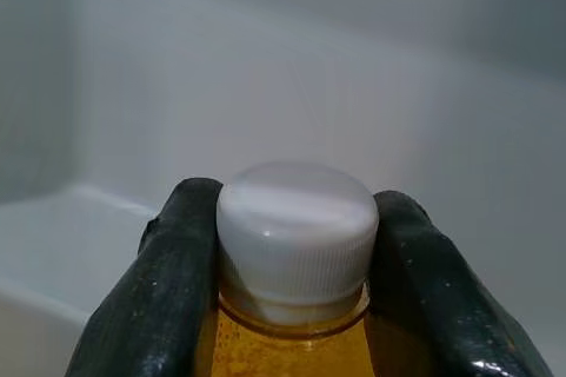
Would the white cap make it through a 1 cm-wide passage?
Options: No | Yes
No
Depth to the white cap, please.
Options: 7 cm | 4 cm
7 cm
